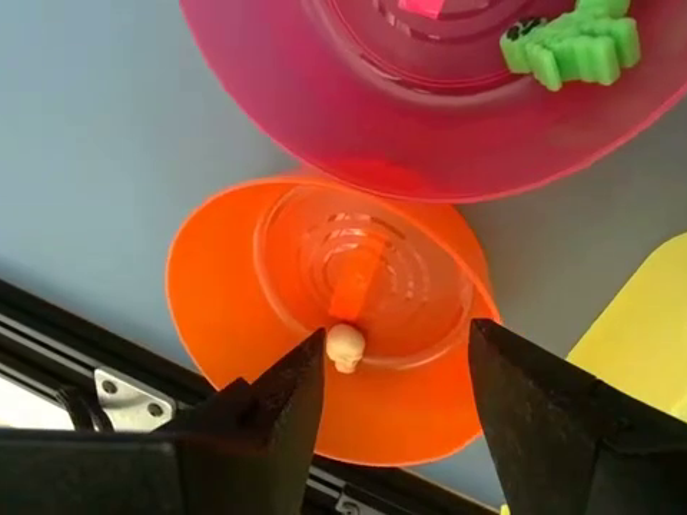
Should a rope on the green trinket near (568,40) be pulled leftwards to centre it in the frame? Yes.
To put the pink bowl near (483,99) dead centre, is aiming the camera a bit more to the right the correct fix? Yes.
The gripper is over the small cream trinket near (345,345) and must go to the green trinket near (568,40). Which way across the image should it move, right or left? Right.
